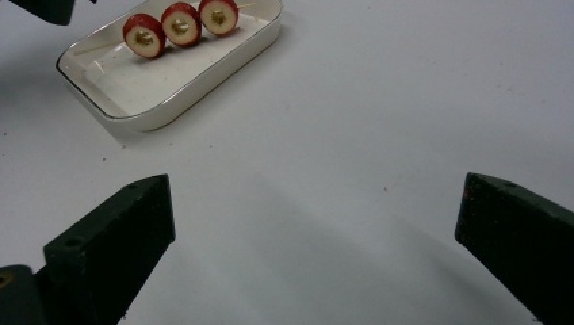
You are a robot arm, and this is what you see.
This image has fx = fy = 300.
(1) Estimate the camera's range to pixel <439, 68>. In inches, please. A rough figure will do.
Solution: about 7 in
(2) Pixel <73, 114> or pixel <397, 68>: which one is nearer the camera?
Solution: pixel <397, 68>
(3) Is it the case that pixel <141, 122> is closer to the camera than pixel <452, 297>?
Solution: no
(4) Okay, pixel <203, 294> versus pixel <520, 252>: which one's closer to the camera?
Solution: pixel <520, 252>
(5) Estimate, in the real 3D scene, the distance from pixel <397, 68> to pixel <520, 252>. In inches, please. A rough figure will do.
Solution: about 5 in
